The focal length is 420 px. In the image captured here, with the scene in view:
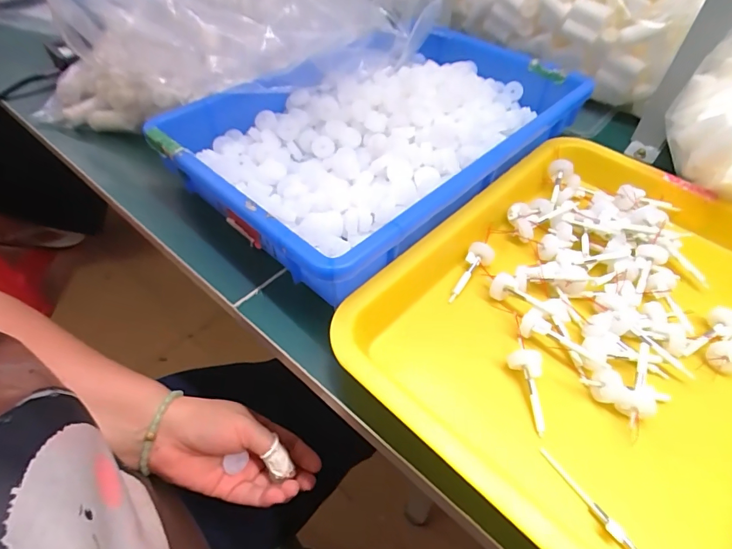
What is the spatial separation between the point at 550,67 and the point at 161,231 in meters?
0.42

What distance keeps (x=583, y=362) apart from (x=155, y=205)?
1.222ft

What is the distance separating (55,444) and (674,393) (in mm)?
373

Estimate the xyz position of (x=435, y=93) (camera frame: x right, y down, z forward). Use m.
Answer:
(0.065, -0.171, 0.387)

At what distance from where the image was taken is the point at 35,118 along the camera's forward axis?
0.47 m

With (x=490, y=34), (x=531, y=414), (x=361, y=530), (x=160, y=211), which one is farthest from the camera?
(x=361, y=530)

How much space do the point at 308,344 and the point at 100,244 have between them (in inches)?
48.41

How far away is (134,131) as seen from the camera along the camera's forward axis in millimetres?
448

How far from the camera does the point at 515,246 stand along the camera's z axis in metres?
0.35

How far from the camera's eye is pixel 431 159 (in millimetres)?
347

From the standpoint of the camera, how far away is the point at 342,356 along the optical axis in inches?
9.82

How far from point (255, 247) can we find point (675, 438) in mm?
318

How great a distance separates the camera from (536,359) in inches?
10.15

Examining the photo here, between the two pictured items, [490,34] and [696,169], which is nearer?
[696,169]

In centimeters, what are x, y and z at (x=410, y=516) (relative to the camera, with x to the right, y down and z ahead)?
(8.9, 48.2, 84.3)

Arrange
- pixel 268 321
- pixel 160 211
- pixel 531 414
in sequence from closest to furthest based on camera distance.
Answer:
1. pixel 531 414
2. pixel 268 321
3. pixel 160 211

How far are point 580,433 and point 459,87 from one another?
12.42 inches

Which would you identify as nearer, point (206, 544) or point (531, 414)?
point (531, 414)

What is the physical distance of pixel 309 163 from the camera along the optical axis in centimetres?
37.6

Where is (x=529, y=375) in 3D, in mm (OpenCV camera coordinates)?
(102, 63, 259)

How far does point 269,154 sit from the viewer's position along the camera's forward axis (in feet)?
1.26

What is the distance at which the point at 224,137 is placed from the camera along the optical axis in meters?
0.40
